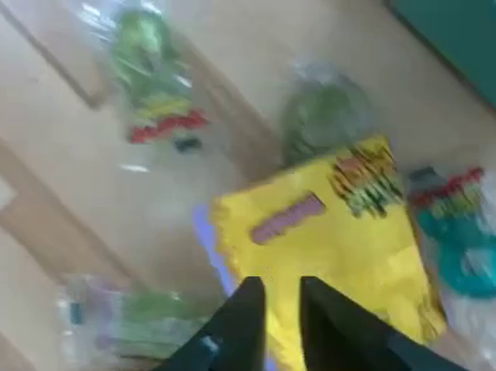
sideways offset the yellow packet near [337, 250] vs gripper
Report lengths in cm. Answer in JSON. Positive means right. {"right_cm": 1.4}
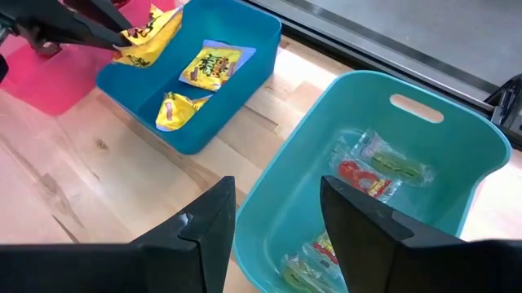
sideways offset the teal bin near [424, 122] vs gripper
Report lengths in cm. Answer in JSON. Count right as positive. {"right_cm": 14.1}
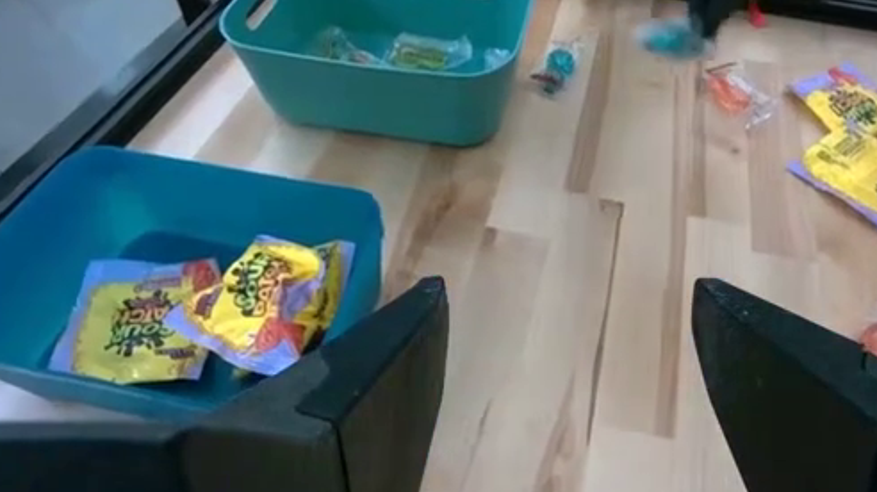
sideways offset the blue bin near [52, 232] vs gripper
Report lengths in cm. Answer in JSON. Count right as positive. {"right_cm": -26.6}
